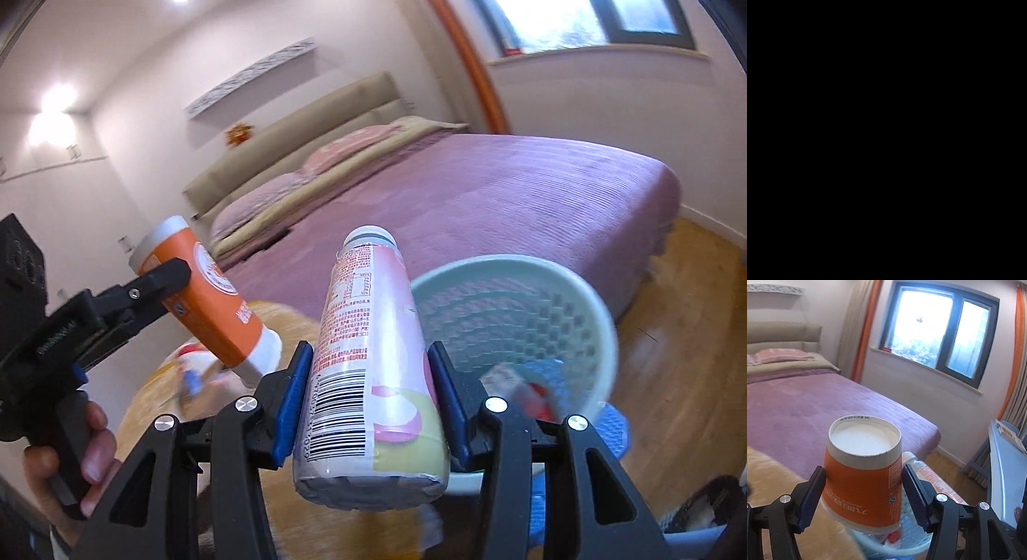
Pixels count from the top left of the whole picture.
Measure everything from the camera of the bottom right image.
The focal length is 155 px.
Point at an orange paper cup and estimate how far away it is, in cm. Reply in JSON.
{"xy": [863, 484], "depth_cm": 9.6}
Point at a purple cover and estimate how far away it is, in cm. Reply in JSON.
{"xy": [784, 414], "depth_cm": 79.0}
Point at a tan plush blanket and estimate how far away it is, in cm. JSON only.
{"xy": [769, 479], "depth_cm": 23.9}
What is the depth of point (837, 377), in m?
1.653
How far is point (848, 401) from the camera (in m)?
1.123
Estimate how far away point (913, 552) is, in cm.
20.2
